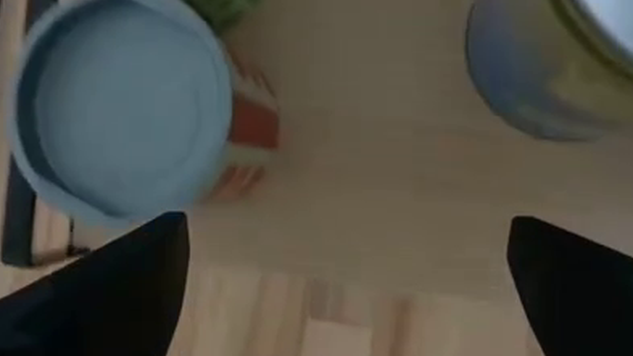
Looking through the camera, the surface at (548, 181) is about 6.8 inches away.
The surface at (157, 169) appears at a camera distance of 5.3 inches.
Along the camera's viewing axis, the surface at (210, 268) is 7.6 inches out.
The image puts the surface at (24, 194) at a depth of 6.5 inches.
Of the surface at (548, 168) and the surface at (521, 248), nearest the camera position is the surface at (521, 248).
